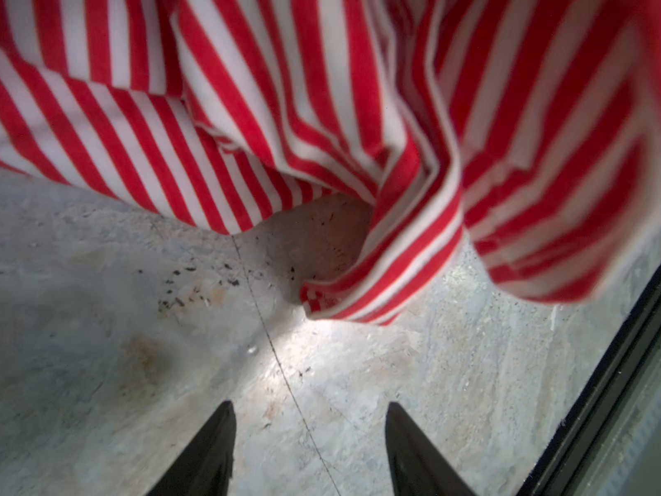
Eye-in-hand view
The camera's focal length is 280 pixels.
Checking: how far is pixel <10, 187> from my camera right now? In centimetres, please. A rough figure will do. Just the number. 8
Checking: how far is pixel <122, 141> from my camera right now? In centimetres, please. A rough figure will do. Just the number. 9
Checking: how far is pixel <140, 251> from my camera right now? In centimetres, please. A rough figure will do. Just the number. 10
